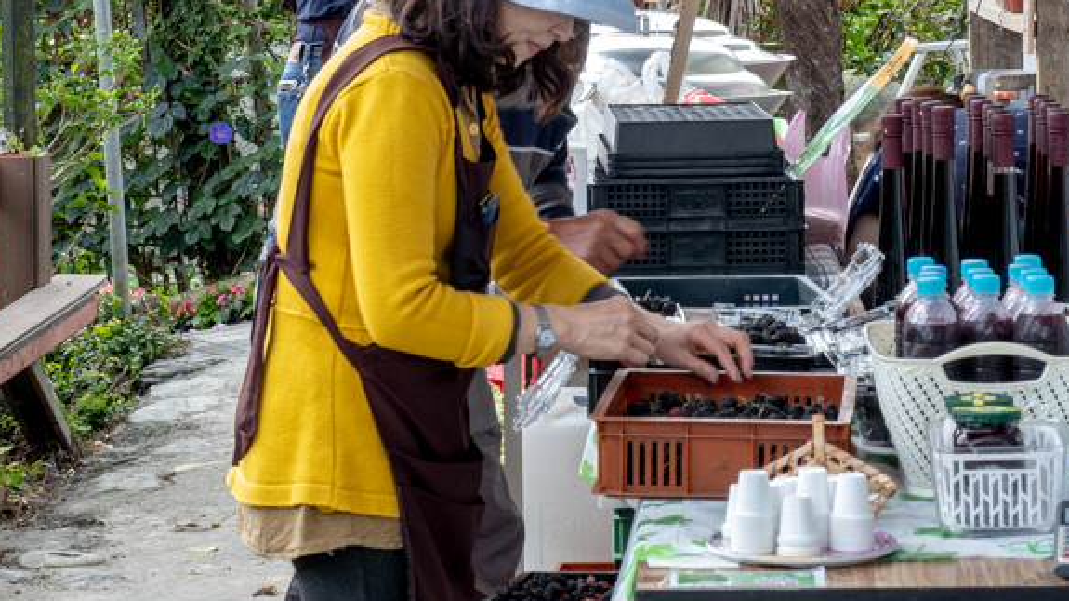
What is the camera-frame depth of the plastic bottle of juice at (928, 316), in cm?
213.1
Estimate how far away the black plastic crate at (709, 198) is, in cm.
299.0
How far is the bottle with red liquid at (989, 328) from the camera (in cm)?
214.6
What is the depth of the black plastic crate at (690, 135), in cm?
298.4
